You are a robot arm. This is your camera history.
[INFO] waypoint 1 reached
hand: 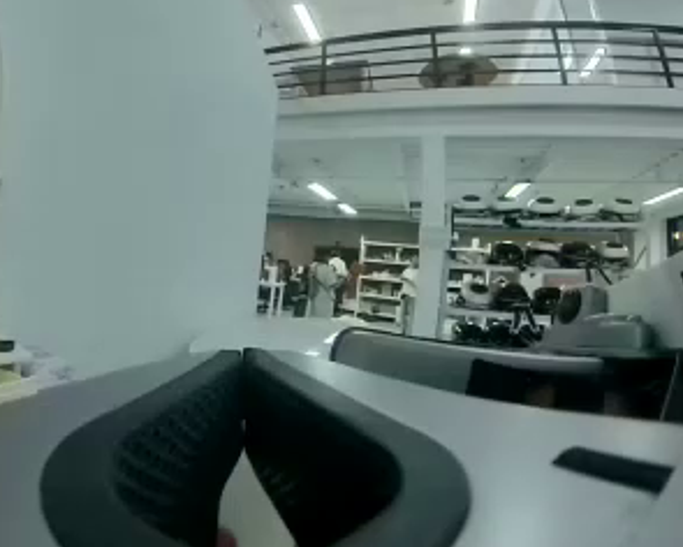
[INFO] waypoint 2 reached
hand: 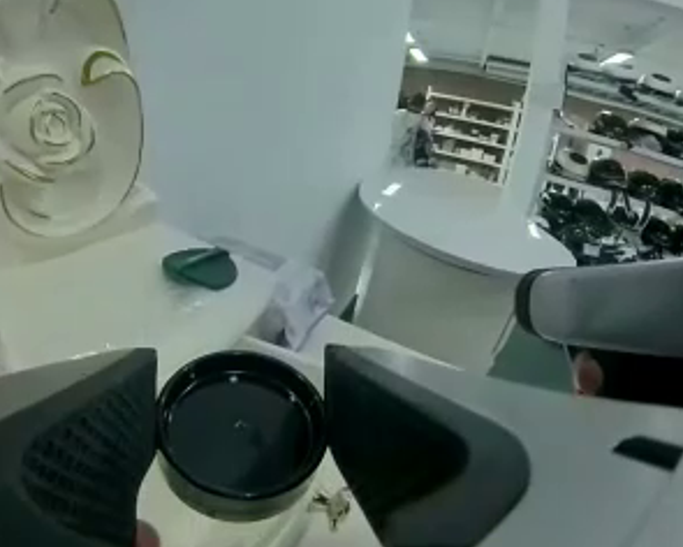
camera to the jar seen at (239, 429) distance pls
In this image, the depth of the jar seen at (239, 429) is roughly 0.10 metres.
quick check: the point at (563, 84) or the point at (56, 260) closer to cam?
Weighing the point at (563, 84) against the point at (56, 260) for camera distance, the nearer is the point at (56, 260).
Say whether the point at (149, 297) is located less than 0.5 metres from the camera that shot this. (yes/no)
yes
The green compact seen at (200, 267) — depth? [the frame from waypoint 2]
The green compact seen at (200, 267) lies at roughly 0.23 metres from the camera.
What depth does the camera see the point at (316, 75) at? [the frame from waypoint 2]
In camera coordinates, the point at (316, 75) has a depth of 0.56 metres.
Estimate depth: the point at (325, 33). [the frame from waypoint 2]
In camera coordinates, the point at (325, 33) has a depth of 0.55 metres.
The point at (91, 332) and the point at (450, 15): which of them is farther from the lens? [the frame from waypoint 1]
Of the point at (91, 332) and the point at (450, 15), the one farther from the camera is the point at (450, 15).
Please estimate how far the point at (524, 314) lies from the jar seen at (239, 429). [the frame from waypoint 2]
The estimated distance from the jar seen at (239, 429) to the point at (524, 314) is 0.10 metres.
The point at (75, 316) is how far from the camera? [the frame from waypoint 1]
The image puts the point at (75, 316) at a depth of 0.75 metres.
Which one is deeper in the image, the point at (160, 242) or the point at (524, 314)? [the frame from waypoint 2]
Of the two, the point at (524, 314) and the point at (160, 242), the farther is the point at (160, 242).
